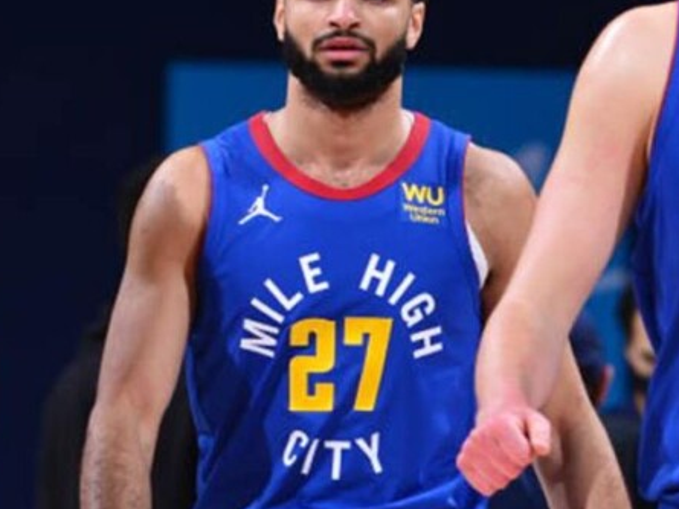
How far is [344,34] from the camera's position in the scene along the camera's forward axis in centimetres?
1116

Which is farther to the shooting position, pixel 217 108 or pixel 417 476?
pixel 217 108

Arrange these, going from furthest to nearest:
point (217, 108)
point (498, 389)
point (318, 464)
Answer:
point (217, 108) > point (318, 464) > point (498, 389)

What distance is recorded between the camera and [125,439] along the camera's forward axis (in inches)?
427

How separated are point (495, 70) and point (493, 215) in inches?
355

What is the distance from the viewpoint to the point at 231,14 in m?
20.0

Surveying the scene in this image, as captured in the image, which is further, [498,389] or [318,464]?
[318,464]

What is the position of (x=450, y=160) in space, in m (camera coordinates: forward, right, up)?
(11.24, 0.22, 0.18)

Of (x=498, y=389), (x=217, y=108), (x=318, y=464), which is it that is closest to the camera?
(x=498, y=389)

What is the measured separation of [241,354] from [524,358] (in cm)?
166

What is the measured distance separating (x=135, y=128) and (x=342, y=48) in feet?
29.0

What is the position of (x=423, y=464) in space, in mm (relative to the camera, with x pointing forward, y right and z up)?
(10809, 157, -393)

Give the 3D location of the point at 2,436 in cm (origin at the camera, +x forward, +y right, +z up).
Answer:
(1988, -116, -63)

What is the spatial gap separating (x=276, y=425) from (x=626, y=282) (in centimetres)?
867

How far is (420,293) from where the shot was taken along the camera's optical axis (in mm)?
10897

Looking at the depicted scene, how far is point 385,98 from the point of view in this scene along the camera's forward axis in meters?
11.2

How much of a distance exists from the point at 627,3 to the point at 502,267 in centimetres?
924

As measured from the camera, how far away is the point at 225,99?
19.9 m

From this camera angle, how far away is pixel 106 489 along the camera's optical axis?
10.8 meters

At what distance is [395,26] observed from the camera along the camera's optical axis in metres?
11.3

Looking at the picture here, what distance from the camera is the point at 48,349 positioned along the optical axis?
1995cm

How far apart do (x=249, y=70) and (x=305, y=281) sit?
9.03m

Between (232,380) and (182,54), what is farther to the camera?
(182,54)
